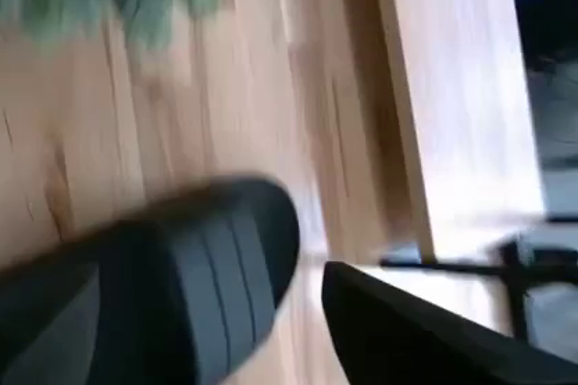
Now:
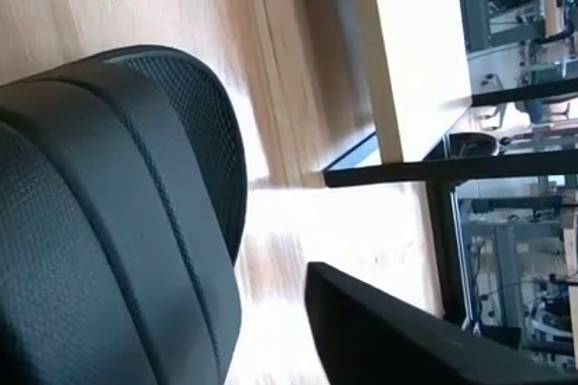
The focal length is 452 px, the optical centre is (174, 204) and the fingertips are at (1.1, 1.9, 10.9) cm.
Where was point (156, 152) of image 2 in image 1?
[237, 226]
